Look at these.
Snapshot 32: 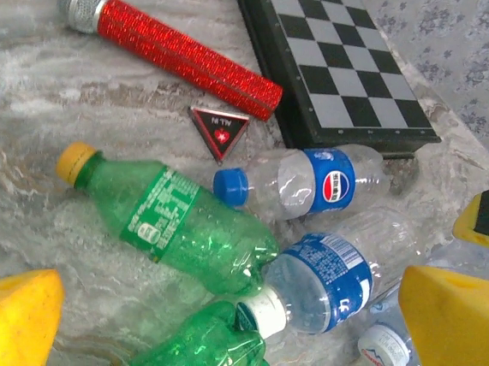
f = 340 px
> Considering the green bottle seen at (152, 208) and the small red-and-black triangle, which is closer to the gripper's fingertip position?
the green bottle
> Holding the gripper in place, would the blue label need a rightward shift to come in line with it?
no
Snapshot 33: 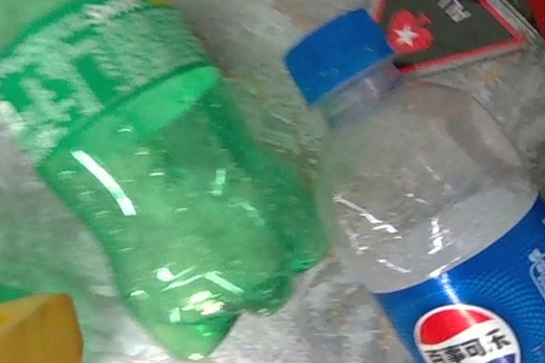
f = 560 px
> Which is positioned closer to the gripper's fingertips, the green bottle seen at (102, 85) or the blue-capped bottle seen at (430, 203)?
the blue-capped bottle
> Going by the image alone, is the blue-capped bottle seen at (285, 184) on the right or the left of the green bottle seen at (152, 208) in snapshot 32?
right
